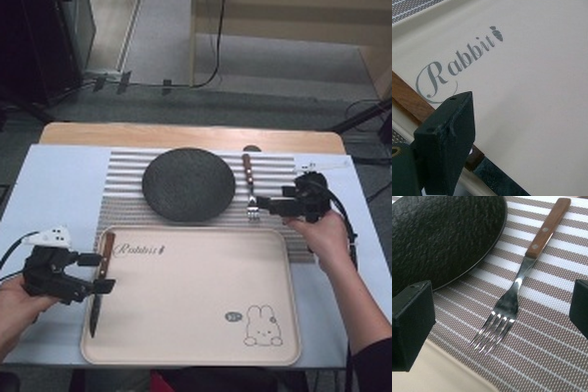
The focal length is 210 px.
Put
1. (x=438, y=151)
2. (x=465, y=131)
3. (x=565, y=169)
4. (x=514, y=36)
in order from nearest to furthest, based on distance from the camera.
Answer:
(x=438, y=151) < (x=465, y=131) < (x=565, y=169) < (x=514, y=36)

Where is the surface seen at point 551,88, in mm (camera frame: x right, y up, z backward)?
(57, 9, -190)

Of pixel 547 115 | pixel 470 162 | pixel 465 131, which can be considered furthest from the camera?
pixel 547 115

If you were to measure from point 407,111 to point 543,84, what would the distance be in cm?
11.3

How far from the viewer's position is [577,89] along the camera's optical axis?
196 millimetres

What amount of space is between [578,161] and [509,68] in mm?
99

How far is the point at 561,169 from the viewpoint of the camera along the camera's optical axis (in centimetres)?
15.2

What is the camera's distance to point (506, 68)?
190 mm

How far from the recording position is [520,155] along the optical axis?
0.151 metres

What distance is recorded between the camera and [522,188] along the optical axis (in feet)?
0.458

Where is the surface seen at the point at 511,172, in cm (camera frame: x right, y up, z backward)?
(1.5, -5.1, -14.4)

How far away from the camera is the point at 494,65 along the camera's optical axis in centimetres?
19.0

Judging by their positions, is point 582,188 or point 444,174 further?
point 582,188

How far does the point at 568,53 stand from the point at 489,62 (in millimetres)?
92

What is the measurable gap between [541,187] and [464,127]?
0.086m

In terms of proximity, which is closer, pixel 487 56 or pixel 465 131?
pixel 465 131

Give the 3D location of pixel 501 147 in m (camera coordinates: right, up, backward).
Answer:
(0.009, -0.035, -0.152)

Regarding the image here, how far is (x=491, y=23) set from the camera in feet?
0.709

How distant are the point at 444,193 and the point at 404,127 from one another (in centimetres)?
8.0

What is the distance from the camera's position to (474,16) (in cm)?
21.5

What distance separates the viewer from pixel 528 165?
5.85 inches

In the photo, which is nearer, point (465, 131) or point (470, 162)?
point (465, 131)

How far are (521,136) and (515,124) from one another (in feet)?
0.034
